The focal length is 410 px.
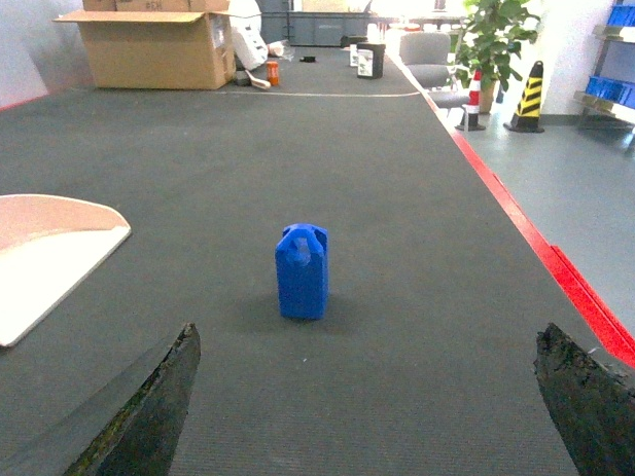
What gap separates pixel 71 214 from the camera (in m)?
0.569

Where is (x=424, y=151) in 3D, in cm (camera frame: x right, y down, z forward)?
(23.8, -19.2, 91.1)

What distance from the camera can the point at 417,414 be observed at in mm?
321

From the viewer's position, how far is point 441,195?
0.706m

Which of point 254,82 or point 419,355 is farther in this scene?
point 254,82

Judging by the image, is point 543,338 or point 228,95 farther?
point 228,95

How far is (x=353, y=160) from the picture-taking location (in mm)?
858

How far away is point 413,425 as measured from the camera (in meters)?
0.314

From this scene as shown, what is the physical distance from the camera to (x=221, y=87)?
152.2cm

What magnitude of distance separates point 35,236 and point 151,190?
0.201 m

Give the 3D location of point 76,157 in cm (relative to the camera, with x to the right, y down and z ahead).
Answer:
(-50.6, -16.9, 87.3)

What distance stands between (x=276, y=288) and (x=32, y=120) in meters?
1.052

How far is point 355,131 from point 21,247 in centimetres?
75.0

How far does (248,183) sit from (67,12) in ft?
4.494

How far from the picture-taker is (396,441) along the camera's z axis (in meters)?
0.302

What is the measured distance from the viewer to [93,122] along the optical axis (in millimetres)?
1116

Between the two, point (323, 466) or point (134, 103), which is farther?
point (134, 103)

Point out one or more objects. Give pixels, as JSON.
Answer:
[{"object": "plant", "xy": [491, 36]}]
